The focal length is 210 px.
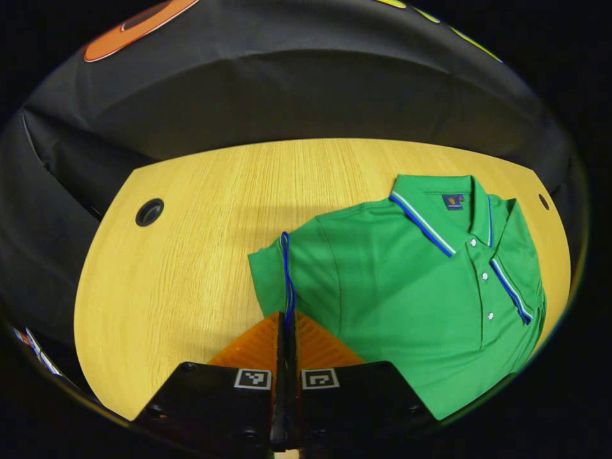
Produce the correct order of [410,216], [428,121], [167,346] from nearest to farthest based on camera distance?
[167,346]
[410,216]
[428,121]

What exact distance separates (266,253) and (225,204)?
0.304ft

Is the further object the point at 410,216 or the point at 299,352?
the point at 410,216

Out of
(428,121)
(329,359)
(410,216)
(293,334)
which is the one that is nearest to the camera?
(329,359)

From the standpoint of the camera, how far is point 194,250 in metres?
0.195

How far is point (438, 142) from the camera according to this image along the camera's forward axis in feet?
0.925

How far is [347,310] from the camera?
155 mm

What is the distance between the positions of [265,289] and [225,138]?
0.270 metres

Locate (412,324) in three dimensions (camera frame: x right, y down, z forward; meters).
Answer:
(0.095, 0.092, 0.143)

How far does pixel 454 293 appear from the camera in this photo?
0.499ft

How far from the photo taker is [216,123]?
0.817 ft

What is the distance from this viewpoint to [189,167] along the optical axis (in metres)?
0.279

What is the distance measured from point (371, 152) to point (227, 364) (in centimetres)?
31.5

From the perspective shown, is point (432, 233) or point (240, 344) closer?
point (240, 344)

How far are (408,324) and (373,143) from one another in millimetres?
283

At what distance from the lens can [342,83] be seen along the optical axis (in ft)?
0.662

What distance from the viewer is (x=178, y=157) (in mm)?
301

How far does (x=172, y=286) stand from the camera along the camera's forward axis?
172 mm

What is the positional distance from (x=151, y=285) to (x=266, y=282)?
0.138 metres

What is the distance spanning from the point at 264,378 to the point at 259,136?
33.1 centimetres

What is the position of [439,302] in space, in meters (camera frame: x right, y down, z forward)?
(0.127, 0.075, 0.150)

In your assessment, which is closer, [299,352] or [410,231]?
[299,352]

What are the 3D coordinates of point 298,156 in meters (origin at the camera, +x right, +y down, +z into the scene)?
(-0.009, -0.117, 0.271)
